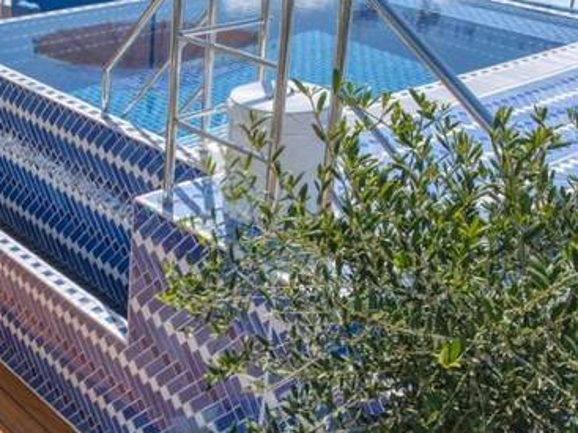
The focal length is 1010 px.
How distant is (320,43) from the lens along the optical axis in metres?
6.46

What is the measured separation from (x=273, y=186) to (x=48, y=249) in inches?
88.7

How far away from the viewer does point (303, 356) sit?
5.89 feet

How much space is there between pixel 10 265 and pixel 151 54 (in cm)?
205

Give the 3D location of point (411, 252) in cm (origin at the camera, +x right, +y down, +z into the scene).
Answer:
(19, 6, 162)

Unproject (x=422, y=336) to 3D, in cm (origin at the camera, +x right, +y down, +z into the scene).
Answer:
(20, 18, 155)

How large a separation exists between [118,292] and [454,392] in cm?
302

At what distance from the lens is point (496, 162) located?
1.71m

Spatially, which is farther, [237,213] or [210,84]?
[210,84]

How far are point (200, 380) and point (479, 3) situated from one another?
502cm

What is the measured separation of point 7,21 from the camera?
20.1 ft

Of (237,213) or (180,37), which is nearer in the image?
(237,213)

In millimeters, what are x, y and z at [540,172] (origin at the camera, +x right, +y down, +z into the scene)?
(398, -70, 1643)

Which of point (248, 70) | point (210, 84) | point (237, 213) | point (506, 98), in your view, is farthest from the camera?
point (248, 70)

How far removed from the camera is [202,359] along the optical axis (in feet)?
11.0

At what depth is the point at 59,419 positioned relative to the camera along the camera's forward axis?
401 centimetres

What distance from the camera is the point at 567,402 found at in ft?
5.06

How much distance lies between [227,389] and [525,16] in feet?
15.2

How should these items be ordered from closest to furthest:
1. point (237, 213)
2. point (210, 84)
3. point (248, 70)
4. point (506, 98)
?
point (237, 213), point (210, 84), point (506, 98), point (248, 70)

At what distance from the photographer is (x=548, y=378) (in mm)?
1462

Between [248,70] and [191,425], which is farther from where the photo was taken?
[248,70]

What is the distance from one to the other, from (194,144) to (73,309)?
80 cm

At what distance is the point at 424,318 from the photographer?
158 centimetres
